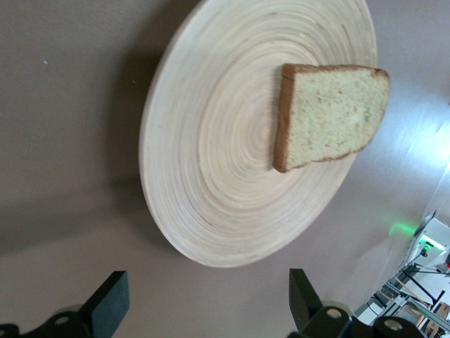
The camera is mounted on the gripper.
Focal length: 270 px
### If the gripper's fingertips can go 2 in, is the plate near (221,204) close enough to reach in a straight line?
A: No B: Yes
A

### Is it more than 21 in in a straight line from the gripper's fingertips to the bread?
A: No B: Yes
A

